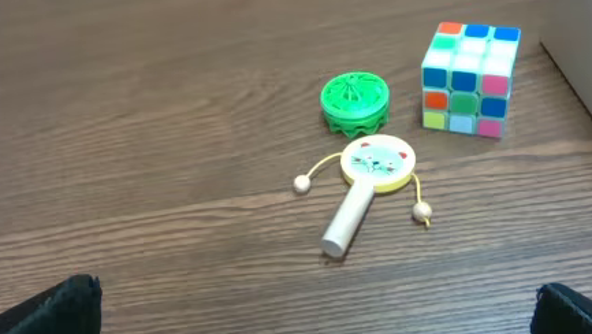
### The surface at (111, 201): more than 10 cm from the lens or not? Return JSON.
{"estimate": true}

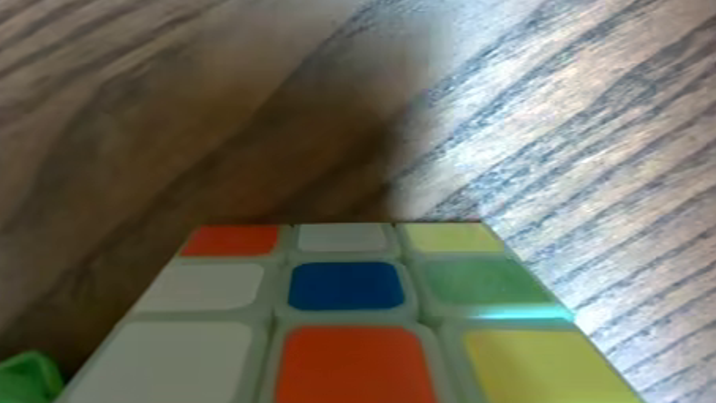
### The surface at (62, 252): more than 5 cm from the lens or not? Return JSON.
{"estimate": true}

